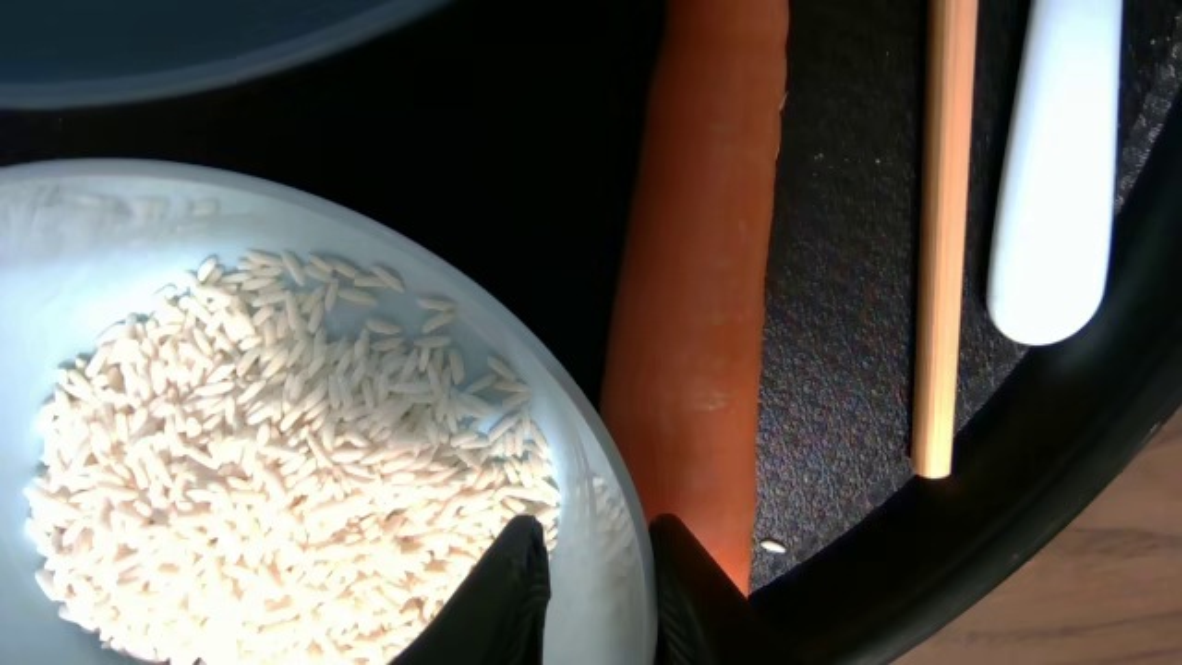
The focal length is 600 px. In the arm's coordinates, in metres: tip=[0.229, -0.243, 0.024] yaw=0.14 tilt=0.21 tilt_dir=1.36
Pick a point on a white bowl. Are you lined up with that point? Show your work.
White bowl: pixel (113, 222)
Spot straight below the gripper: (587, 516)
Gap right in the image ~ -0.075 m
Gap up in the image ~ 0.049 m
Image right, in the arm's axes = (cos(yaw), sin(yaw)) = (cos(0.14), sin(0.14)) = (0.990, 0.140)
Image up, in the arm's axes = (-sin(yaw), cos(yaw)) = (-0.140, 0.990)
Move = gap right * image right + gap up * image up = -0.075 * (0.990, 0.140) + 0.049 * (-0.140, 0.990) = (-0.081, 0.038) m
Target = tip + move = (0.229, -0.243) + (-0.081, 0.038) = (0.148, -0.205) m
Length of the move = sqrt((-0.081)**2 + 0.038**2) = 0.089 m
Lined up (within 0.02 m)? 0.089 >= 0.02, so no
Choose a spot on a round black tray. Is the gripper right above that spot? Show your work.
Round black tray: pixel (457, 128)
Spot straight below the gripper: (587, 516)
Gap right in the image ~ -0.022 m
Gap up in the image ~ 0.065 m
Image right, in the arm's axes = (cos(yaw), sin(yaw)) = (cos(0.14), sin(0.14)) = (0.990, 0.140)
Image up, in the arm's axes = (-sin(yaw), cos(yaw)) = (-0.140, 0.990)
Move = gap right * image right + gap up * image up = -0.022 * (0.990, 0.140) + 0.065 * (-0.140, 0.990) = (-0.031, 0.061) m
Target = tip + move = (0.229, -0.243) + (-0.031, 0.061) = (0.198, -0.182) m
Length of the move = sqrt((-0.031)**2 + 0.061**2) = 0.068 m
Lined up (within 0.02 m)? 0.068 >= 0.02, so no
